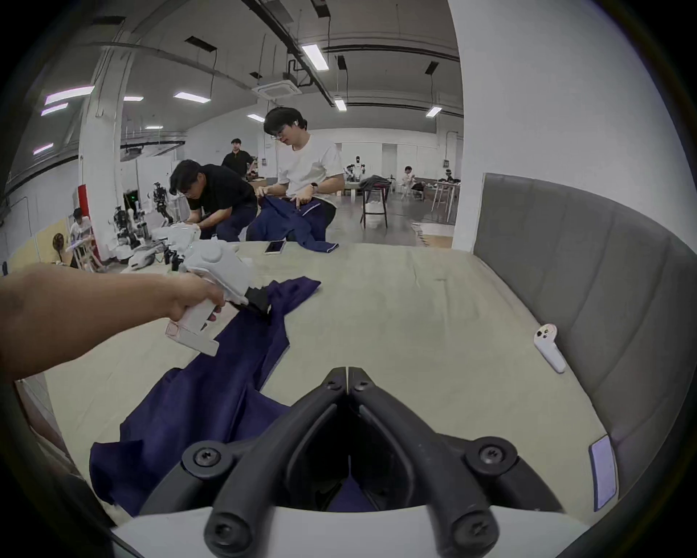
Can you tell if the spot at pixel (486,149) is closer to the camera than the spot at pixel (322,97)? Return a boolean.
True
Which is the more faraway one, the spot at pixel (268,143) or the spot at pixel (398,103)?
spot at pixel (268,143)
camera to the spot at pixel (374,198) distance pls
Report lengths in meters.
3.03
At what distance from the camera does the spot at pixel (421,263) appear (meters)?
0.73
What's the as-the-crow-flies distance from the spot at pixel (398,103) to the spot at pixel (508,402) (meters)?
9.24
If I'm looking through this camera, how far away is the spot at pixel (508,402) (meters)?
0.24
